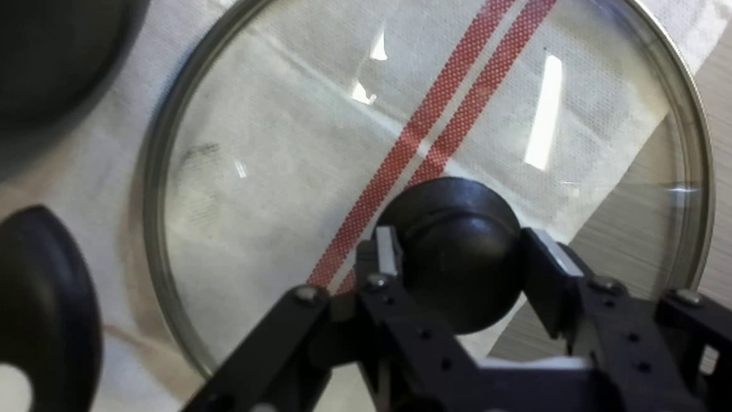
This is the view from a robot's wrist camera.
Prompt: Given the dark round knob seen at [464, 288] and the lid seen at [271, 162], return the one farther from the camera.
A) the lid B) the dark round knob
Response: A

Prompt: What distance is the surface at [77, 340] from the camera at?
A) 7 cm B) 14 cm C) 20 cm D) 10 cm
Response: D

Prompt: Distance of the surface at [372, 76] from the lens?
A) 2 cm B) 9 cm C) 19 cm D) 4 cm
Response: C

